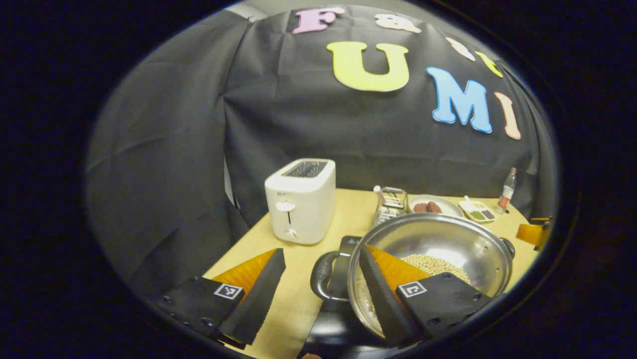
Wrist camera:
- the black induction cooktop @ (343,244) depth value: 312 millimeters
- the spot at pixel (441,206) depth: 487 millimeters
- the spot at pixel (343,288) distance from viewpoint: 201 millimeters
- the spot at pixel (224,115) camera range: 584 millimeters
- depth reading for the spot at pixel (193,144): 465 millimeters
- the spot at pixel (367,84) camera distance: 498 millimeters
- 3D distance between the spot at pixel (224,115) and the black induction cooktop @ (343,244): 754 millimeters
